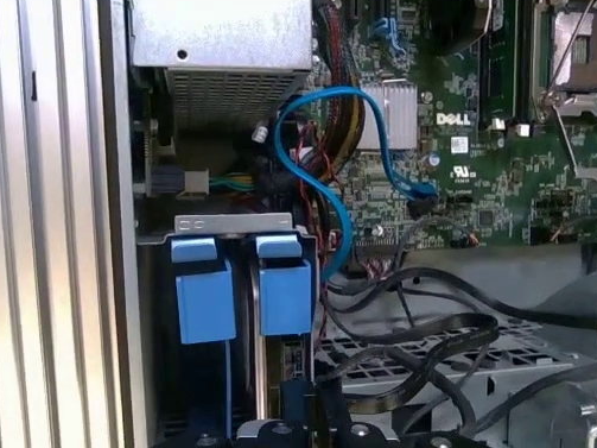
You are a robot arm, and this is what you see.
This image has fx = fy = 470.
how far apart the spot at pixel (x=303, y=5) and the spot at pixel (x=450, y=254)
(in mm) approx. 241 millimetres
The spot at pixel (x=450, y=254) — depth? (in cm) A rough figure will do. approx. 36 centimetres
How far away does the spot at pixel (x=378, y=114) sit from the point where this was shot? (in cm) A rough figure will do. approx. 22 centimetres
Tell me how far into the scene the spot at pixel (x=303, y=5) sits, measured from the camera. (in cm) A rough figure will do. approx. 17 centimetres
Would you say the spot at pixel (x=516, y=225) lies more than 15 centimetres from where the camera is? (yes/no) yes
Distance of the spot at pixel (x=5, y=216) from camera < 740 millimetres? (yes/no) yes
